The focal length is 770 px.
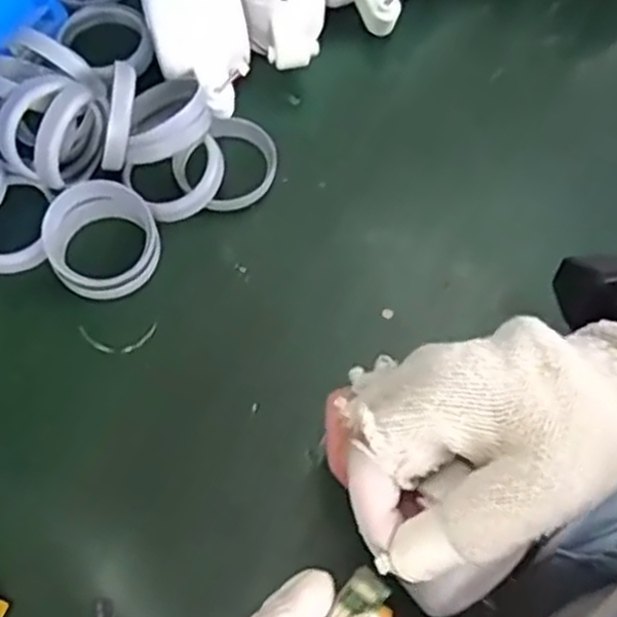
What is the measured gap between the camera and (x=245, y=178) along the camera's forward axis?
0.452 meters

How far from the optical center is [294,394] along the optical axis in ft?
1.308

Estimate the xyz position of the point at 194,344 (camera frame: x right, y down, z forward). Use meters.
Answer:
(-0.061, 0.020, 0.411)

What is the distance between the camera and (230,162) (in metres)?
0.456

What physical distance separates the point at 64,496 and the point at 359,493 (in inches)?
6.49

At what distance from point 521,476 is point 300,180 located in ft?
0.828

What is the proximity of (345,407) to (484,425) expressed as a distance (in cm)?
5.7

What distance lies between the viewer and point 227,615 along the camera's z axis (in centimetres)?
34.1

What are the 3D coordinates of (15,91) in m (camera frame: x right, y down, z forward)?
(-0.157, -0.115, 0.418)

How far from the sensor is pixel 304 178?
0.462 m

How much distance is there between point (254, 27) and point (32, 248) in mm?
186

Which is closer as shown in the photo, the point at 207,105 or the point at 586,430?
the point at 586,430

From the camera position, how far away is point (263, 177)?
454 millimetres

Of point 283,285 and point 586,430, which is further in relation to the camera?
point 283,285

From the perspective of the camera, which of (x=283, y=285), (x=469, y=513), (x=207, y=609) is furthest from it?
(x=283, y=285)

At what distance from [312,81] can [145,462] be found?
26.0 cm

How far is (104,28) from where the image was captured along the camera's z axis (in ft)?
1.656

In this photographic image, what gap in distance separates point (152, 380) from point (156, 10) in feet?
0.691

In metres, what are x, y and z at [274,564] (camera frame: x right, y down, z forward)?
(-0.016, 0.120, 0.352)

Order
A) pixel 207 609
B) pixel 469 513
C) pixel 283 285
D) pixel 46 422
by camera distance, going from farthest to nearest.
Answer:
1. pixel 283 285
2. pixel 46 422
3. pixel 207 609
4. pixel 469 513

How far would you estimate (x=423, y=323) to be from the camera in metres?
0.416

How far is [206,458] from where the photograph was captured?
1.250 feet
